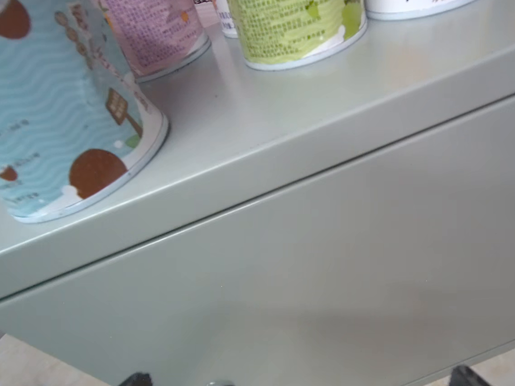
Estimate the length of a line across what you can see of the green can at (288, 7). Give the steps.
Real span ~ 6.6 cm
Edge pixels: (231, 13), (363, 0)
Span in pixels = sqrt((363 - 231)**2 + (13 - 0)**2) = 133 px
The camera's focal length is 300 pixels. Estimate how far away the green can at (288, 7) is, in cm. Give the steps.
Distance from the camera = focal length * real span / span in pixels = 300 * 6.6 / 133 = 14.9 cm
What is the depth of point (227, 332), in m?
0.18
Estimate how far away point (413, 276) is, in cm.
19.9
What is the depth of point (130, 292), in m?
0.14
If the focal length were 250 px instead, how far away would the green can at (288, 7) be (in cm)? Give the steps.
Distance from the camera = focal length * real span / span in pixels = 250 * 6.6 / 133 = 12.4 cm
